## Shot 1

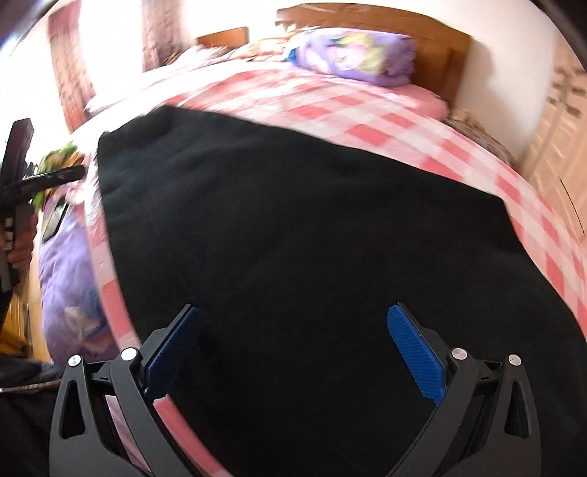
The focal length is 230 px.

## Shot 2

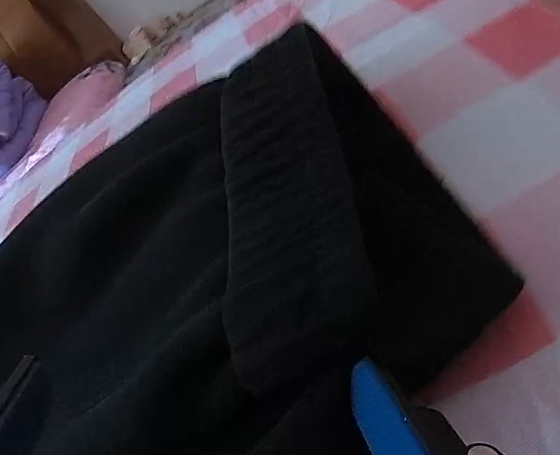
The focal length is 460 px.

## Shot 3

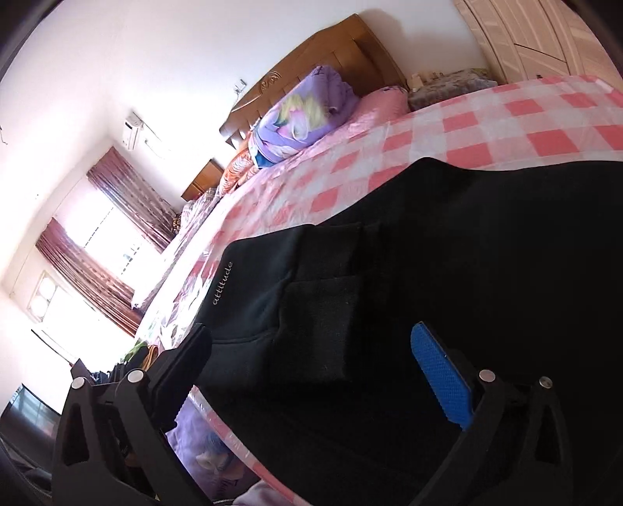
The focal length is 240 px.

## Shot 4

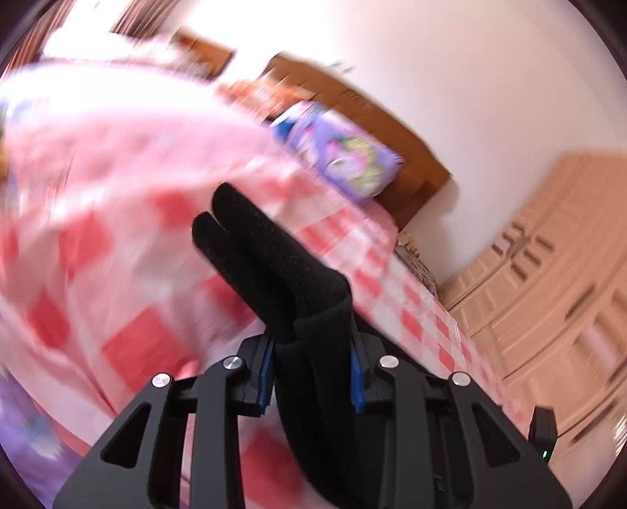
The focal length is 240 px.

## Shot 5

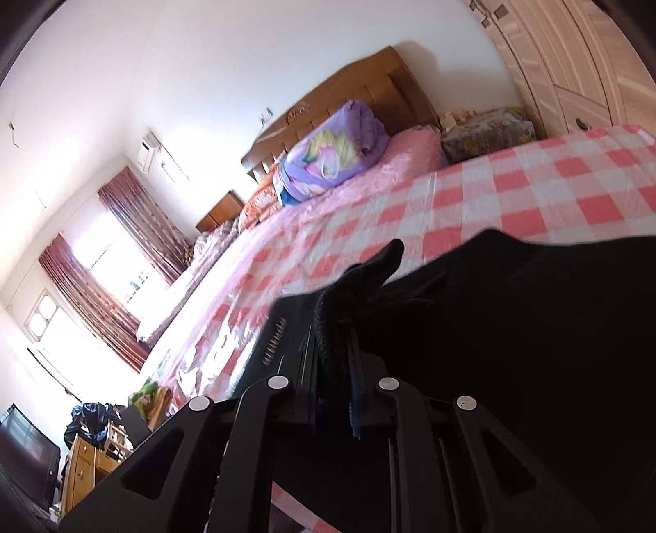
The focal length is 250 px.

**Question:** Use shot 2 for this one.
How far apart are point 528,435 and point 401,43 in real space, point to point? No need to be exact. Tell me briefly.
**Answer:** About 23 cm apart.

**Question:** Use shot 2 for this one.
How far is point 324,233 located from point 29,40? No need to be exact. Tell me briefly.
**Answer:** About 174 cm apart.

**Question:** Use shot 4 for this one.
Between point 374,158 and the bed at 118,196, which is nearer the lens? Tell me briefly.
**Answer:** The bed at 118,196, I think.

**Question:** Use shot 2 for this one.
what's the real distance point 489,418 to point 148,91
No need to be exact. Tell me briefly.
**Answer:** The distance is about 46 cm.

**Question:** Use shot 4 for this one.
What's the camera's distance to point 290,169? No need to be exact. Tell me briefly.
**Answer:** That's 54 cm.

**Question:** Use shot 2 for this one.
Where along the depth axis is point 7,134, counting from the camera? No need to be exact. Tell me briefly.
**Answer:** It's roughly 121 cm from the lens.

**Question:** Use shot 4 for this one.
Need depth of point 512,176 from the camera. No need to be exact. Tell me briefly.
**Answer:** It's 134 cm away.

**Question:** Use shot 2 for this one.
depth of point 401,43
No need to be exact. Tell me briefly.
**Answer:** It's roughly 26 cm from the lens.

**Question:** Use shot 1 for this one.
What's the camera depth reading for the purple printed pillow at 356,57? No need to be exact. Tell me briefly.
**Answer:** The depth is 83 cm.

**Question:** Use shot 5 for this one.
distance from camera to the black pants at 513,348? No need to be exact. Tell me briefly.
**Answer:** Approximately 15 cm.

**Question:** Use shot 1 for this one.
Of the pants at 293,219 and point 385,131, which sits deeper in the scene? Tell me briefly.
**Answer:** Point 385,131 is deeper.

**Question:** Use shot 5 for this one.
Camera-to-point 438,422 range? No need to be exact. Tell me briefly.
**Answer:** Point 438,422 sits about 6 cm away.

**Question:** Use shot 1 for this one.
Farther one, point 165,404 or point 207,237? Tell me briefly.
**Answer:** My answer is point 207,237.

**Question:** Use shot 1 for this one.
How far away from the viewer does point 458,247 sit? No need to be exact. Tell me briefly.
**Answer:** 14 cm, roughly.

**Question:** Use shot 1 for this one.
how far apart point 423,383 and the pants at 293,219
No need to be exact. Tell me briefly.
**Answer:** Around 14 cm, point to point.

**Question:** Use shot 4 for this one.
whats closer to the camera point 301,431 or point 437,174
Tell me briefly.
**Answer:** It's point 301,431.

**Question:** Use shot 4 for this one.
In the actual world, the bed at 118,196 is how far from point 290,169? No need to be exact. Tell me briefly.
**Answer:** It comes to 42 cm.

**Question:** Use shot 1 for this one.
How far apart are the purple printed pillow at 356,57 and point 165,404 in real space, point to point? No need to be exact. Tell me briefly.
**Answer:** roughly 133 cm

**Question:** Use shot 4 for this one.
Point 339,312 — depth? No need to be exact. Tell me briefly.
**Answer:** The depth is 9 cm.

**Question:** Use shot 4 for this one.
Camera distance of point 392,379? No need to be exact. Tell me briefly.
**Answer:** About 7 cm from the camera.

